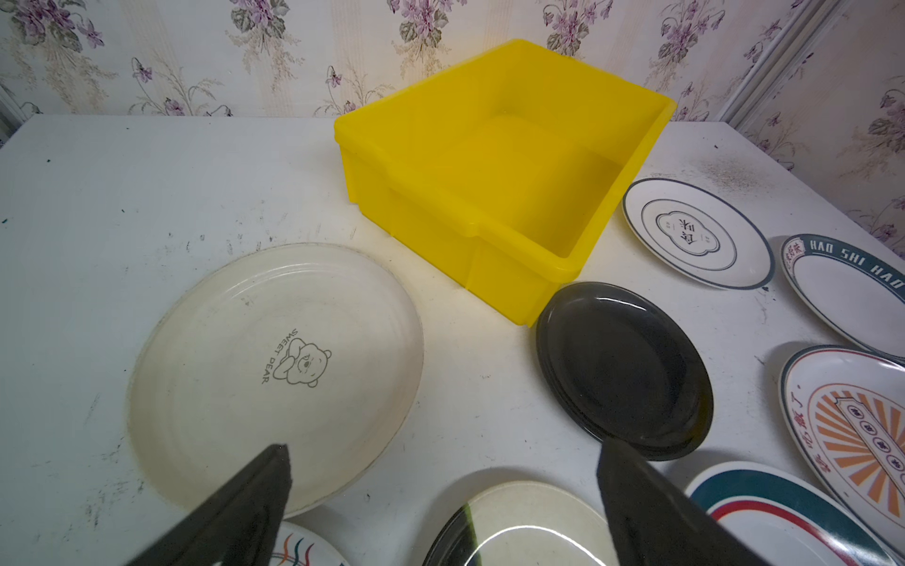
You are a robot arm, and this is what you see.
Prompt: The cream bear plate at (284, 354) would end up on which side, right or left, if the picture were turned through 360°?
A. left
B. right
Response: A

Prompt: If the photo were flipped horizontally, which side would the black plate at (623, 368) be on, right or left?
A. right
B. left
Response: B

